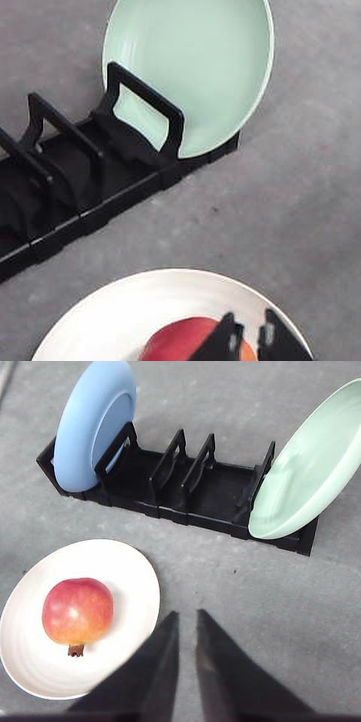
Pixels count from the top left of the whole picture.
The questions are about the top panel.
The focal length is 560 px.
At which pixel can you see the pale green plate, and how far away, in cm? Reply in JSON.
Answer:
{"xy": [196, 39], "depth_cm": 57.3}

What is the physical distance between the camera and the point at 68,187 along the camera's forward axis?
510mm

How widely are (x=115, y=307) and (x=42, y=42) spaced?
41.2cm

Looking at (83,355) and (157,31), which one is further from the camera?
(157,31)

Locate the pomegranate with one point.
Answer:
[178,356]

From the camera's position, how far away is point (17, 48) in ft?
2.328

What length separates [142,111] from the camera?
1.912 ft

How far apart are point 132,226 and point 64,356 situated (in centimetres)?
14.4

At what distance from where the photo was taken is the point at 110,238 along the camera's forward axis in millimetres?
508

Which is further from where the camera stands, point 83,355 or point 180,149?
point 180,149

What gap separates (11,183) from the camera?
530mm

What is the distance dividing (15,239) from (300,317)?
246 millimetres

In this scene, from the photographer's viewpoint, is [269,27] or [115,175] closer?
[269,27]

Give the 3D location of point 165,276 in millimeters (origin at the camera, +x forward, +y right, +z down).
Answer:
(451, -12, 77)

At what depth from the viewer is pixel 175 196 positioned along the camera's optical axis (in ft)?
1.797

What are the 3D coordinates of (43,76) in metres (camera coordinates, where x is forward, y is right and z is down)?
(0.674, -0.155, -0.119)

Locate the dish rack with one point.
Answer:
[62,182]

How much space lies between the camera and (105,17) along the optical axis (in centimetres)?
77.9

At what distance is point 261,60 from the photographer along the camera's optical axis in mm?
506

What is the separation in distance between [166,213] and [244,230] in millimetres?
75
